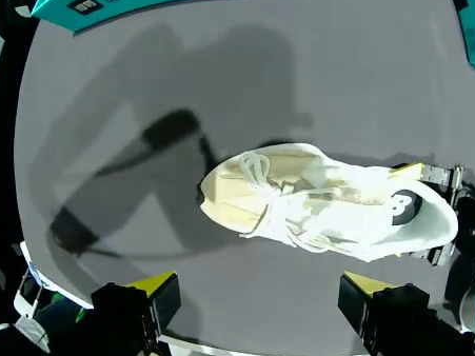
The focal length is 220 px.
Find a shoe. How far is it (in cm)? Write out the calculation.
Pixel: (288, 194)
Endpoints: (318, 252), (338, 162)
Apparent size = sqrt((338 - 318)**2 + (252 - 162)**2) = 92 px
Actual size ~ 8.8 cm
Depth = focal length * actual size / apparent size = 220 * 8.8 / 92 = 21.0 cm
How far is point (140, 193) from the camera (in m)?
0.294
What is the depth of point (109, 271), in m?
0.332
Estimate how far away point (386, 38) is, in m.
0.229
